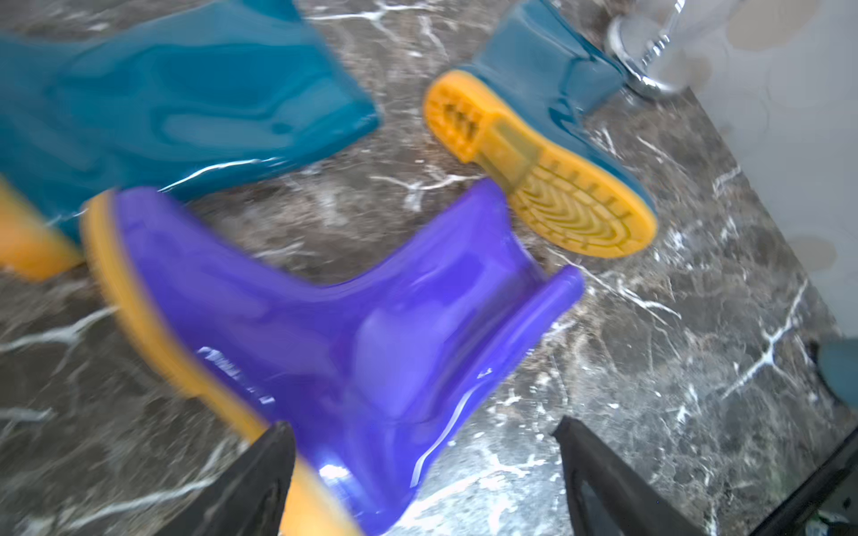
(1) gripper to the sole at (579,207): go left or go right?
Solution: Right
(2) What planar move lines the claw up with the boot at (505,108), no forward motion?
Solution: Right by 2.9 inches / up by 3.4 inches
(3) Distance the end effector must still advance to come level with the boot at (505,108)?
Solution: 9.6 inches
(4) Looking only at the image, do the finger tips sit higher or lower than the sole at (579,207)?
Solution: Lower
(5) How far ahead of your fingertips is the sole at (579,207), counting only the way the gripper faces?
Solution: 7.8 inches
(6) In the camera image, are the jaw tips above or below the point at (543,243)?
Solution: Below
